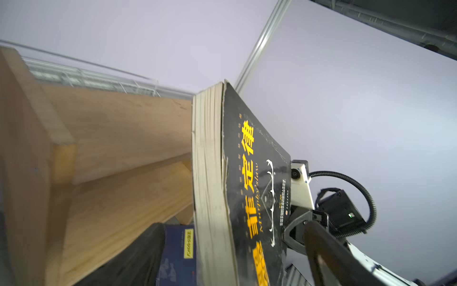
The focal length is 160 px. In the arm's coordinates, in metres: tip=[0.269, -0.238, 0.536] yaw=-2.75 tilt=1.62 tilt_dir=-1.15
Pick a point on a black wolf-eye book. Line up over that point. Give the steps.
Black wolf-eye book: at (240, 161)
Where the gripper would land: (229, 233)
Gap right in the image ≈ -0.004 m
Gap up in the image ≈ 0.038 m
Image right, in the arm's axes = (cos(yaw), sin(yaw)) = (cos(-2.75), sin(-2.75)) = (-0.924, -0.382)
Image up, in the arm's axes = (-sin(yaw), cos(yaw)) = (0.382, -0.924)
Move = gap right × image right + gap up × image up = -0.004 × (-0.924, -0.382) + 0.038 × (0.382, -0.924) = (0.018, -0.034) m
Target = tip + move = (0.269, -0.238) + (0.018, -0.034) = (0.287, -0.272) m
Length of the move = √(0.018² + (-0.034)²) = 0.038 m
Lined up to begin with (within 0.02 m)? 0.038 ≥ 0.02, so no
